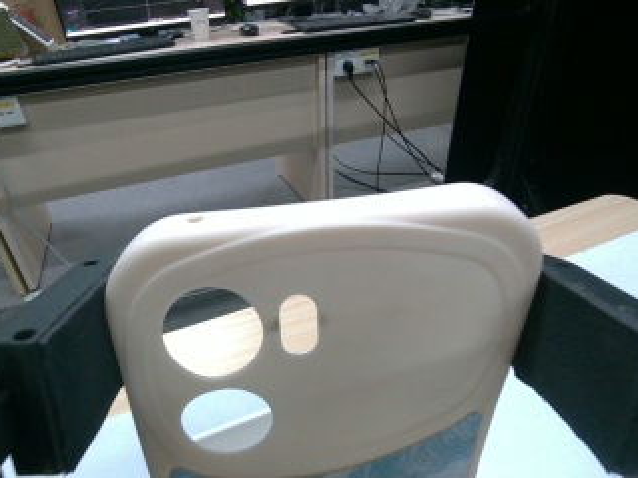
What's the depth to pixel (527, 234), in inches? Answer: Estimated at 3.3 inches.
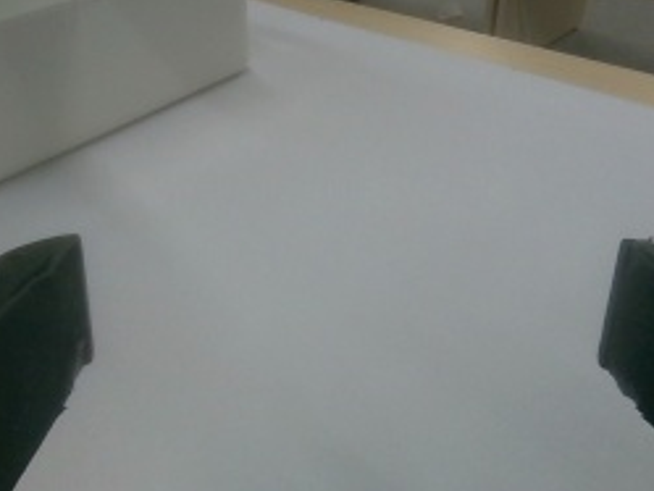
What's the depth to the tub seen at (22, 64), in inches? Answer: Estimated at 12.6 inches.
